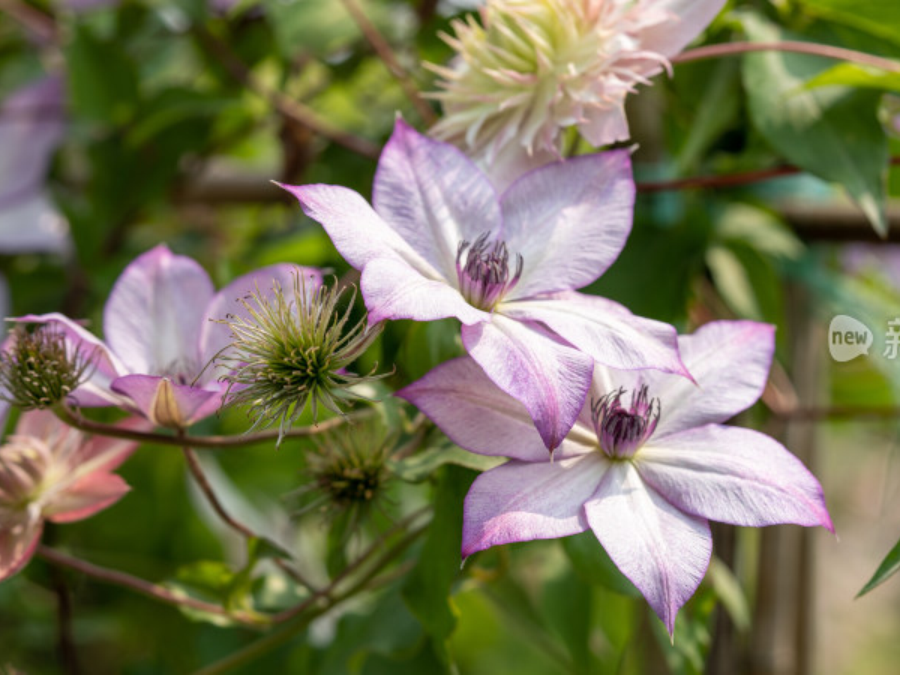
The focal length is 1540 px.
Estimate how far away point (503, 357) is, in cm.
36.3
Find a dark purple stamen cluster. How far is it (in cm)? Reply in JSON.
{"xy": [486, 270], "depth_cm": 38.6}
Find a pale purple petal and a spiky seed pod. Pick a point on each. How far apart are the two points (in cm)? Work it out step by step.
Pale purple petal: at (485, 414), depth ≈ 38.5 cm
Spiky seed pod: at (294, 351), depth ≈ 37.0 cm
Difference in the image plane ≈ 4.8 cm
Depth difference = 38.5 − 37.0 = 1.5 cm
Distance = √(difference in the image plane² + depth difference²) = √(4.8² + 1.5²) = 5.0 cm
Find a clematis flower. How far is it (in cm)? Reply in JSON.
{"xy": [632, 462], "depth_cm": 39.1}
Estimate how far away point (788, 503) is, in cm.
37.4
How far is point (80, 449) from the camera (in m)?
0.44
